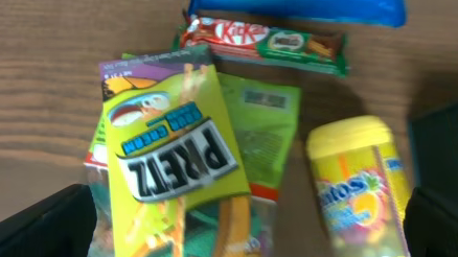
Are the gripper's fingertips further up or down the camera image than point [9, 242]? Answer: Up.
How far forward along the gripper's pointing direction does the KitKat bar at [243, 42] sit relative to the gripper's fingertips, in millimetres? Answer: Approximately 178 millimetres.
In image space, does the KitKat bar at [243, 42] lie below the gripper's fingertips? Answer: No.
